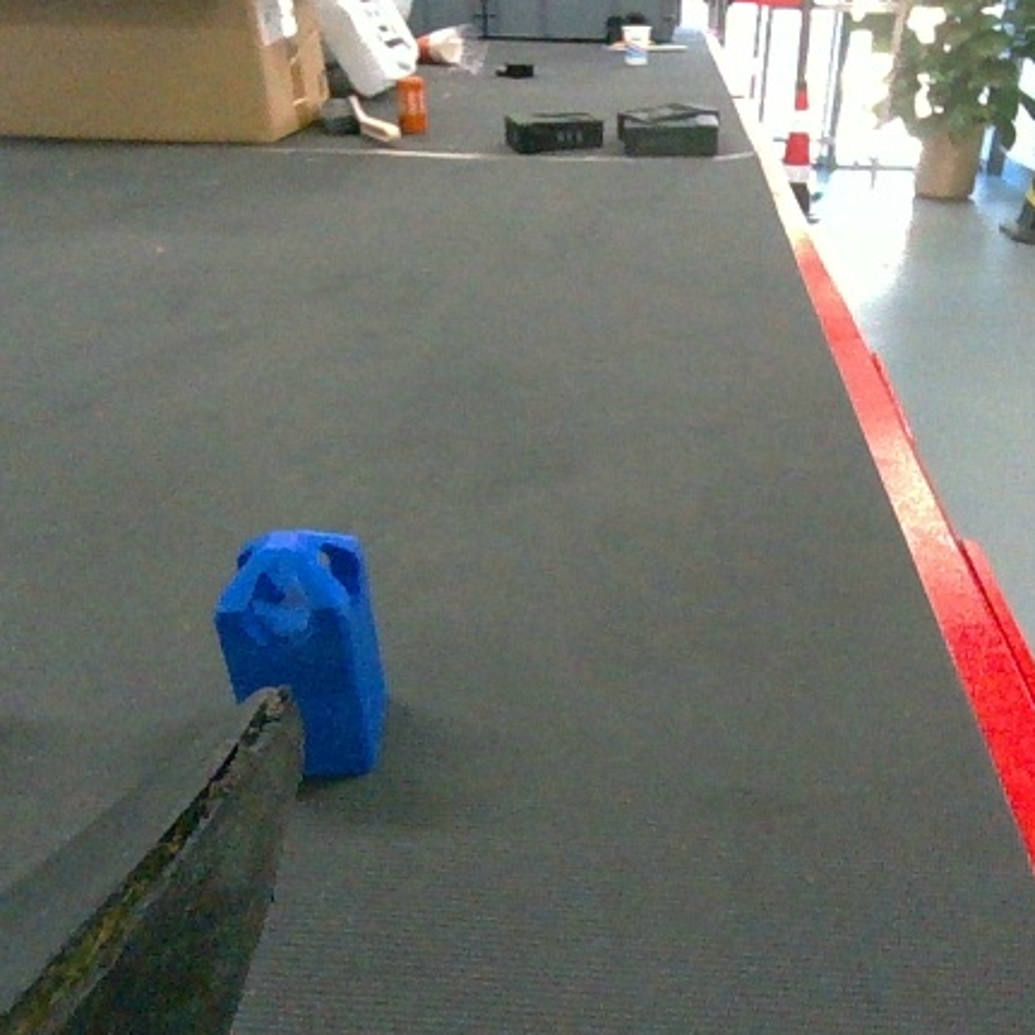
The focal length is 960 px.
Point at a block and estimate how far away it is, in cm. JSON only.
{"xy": [308, 649], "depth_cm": 33.1}
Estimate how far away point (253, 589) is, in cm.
32.3
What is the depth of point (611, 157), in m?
1.377
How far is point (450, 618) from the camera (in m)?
0.451
